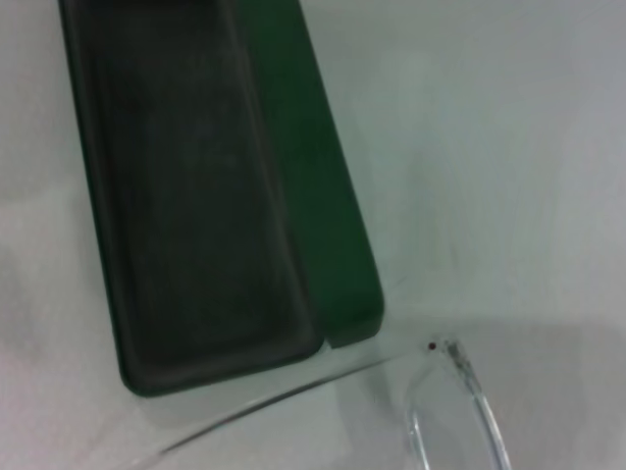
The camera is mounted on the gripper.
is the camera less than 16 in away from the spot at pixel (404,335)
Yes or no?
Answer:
yes
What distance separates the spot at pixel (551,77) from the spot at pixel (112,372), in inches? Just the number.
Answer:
9.4
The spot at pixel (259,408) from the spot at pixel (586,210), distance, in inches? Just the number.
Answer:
6.8
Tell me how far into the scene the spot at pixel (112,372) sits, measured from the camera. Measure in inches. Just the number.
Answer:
8.4
